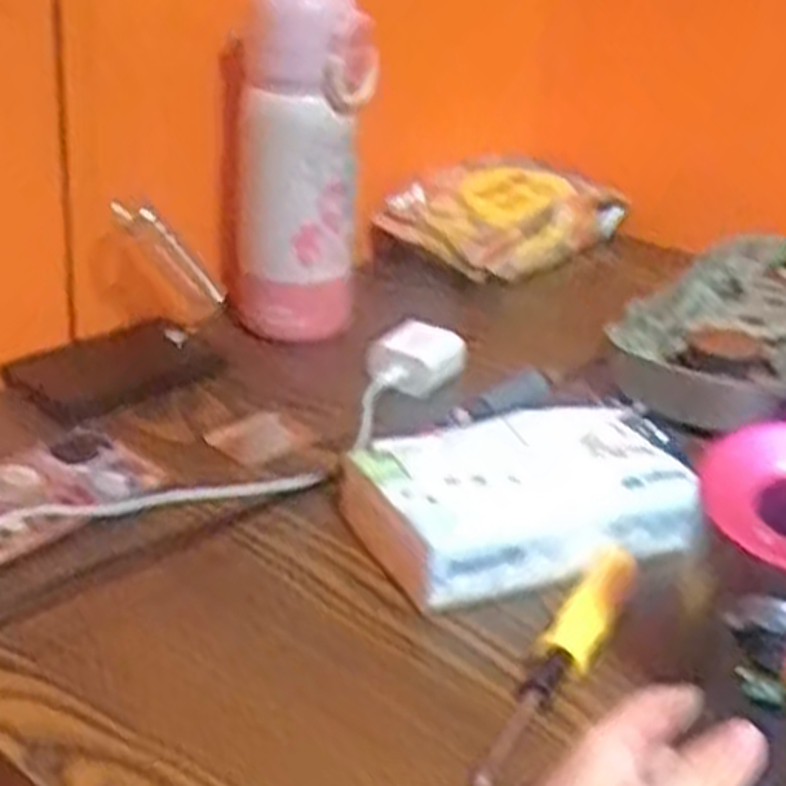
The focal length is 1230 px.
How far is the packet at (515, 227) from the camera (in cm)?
87.6
